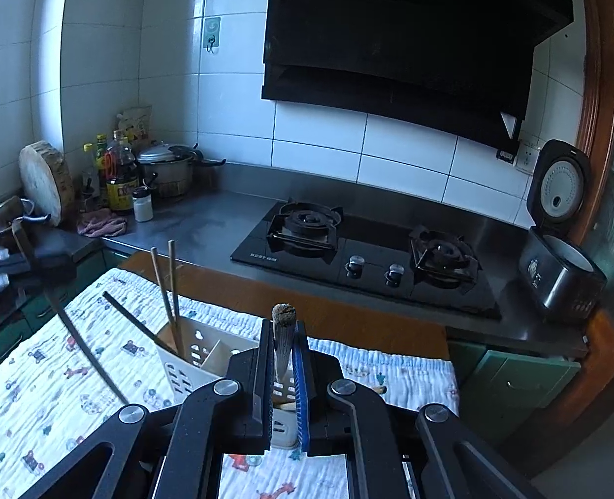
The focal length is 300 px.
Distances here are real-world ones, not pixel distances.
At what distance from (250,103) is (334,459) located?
1.110 metres

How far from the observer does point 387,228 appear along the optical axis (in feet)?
3.504

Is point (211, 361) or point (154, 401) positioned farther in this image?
point (154, 401)

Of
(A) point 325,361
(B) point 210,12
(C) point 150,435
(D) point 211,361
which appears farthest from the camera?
(B) point 210,12

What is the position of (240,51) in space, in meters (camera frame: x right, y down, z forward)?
(-0.231, -0.739, 0.936)

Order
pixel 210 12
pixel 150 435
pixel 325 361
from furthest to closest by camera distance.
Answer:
pixel 210 12 → pixel 325 361 → pixel 150 435

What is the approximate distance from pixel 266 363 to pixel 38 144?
109.2cm

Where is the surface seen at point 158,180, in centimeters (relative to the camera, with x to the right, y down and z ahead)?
(-54.1, -25.6, 100.0)

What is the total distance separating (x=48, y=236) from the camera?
0.729 meters

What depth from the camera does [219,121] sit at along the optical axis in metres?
1.088

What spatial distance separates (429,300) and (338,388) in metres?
0.725

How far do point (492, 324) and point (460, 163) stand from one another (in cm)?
57.9

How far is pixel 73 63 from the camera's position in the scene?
0.682 m

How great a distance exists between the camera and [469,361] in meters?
0.672

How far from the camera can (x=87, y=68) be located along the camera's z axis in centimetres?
75.2

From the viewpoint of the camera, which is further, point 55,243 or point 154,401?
point 55,243

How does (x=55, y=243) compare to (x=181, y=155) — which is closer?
(x=55, y=243)

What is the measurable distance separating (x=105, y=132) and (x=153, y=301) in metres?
0.857

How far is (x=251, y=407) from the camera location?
0.072 m

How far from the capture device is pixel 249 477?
0.999 feet

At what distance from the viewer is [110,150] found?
839 mm

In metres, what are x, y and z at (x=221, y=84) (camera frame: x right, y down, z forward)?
(-0.316, -0.640, 1.013)

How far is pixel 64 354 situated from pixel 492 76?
4.311ft
